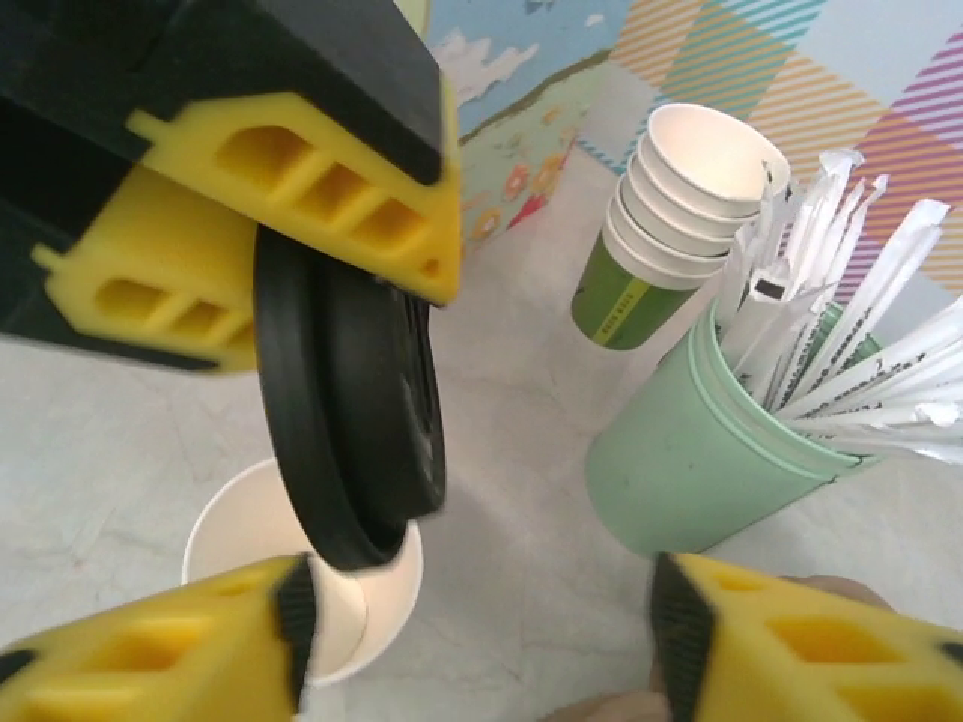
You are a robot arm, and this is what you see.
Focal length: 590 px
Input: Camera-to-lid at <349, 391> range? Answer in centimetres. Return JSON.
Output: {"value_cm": 10.2}
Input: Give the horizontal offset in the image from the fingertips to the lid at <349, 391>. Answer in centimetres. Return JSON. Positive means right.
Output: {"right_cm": -2.3}
